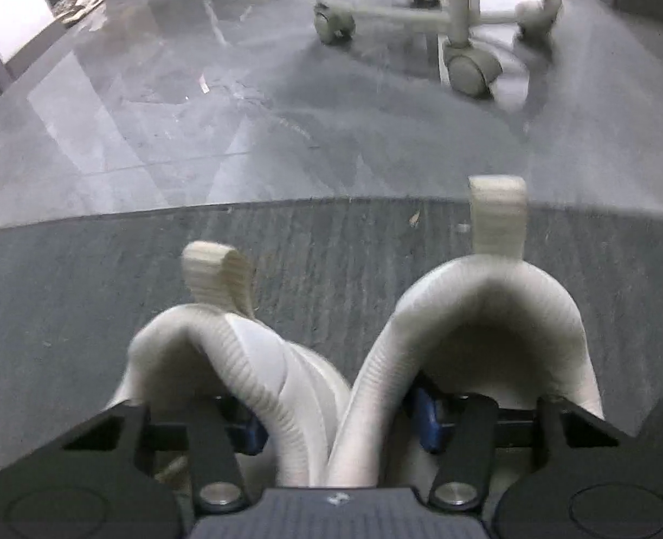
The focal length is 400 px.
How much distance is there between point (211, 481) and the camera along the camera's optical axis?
60 millimetres

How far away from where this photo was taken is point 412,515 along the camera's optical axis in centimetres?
5.1

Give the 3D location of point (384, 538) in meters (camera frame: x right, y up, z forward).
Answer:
(0.007, -0.037, 0.046)

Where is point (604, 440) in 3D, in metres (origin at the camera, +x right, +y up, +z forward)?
(0.057, -0.035, 0.064)

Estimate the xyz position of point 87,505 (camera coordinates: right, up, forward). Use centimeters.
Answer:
(-3.9, -3.6, 4.6)

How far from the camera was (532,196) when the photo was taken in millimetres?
315

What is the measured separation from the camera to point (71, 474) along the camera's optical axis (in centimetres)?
5.3

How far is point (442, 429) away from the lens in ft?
0.280

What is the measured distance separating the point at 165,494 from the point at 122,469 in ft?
0.036

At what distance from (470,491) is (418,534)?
0.046 feet

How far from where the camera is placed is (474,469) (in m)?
0.061

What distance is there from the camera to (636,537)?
35 millimetres

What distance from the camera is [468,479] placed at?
0.192 feet

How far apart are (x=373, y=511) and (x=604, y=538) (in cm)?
3.6

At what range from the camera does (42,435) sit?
0.224 meters
